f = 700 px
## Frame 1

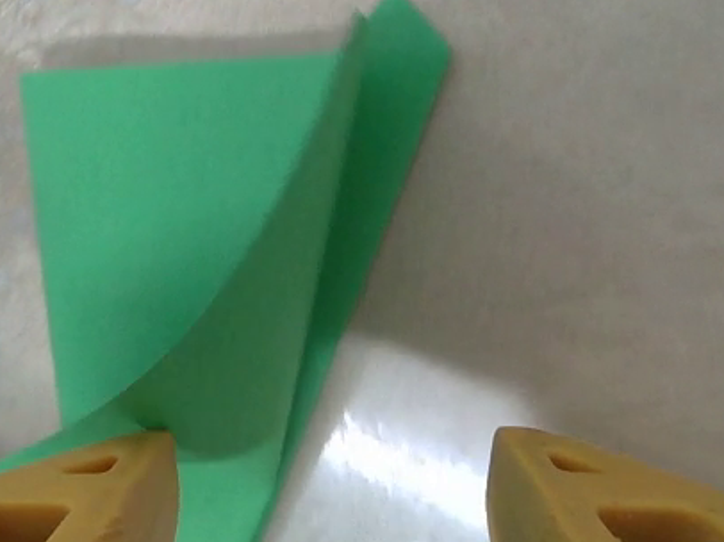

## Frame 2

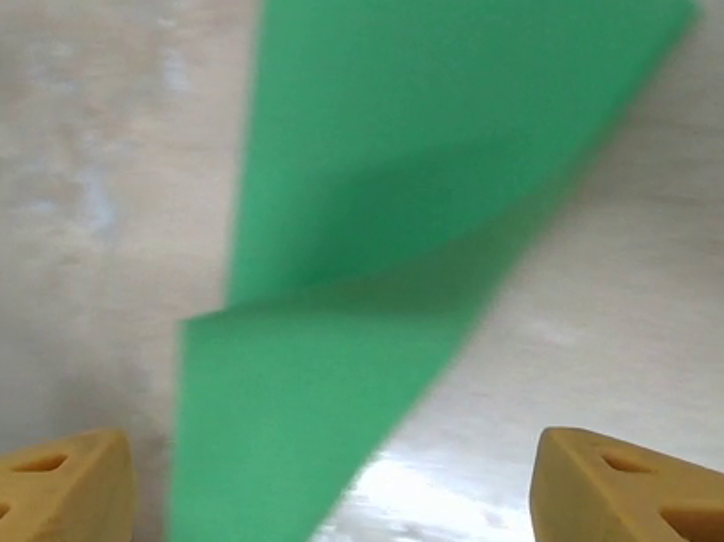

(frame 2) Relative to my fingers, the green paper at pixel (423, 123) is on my right.
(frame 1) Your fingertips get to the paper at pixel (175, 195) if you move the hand 1 in left, 1 in up and 2 in forward.
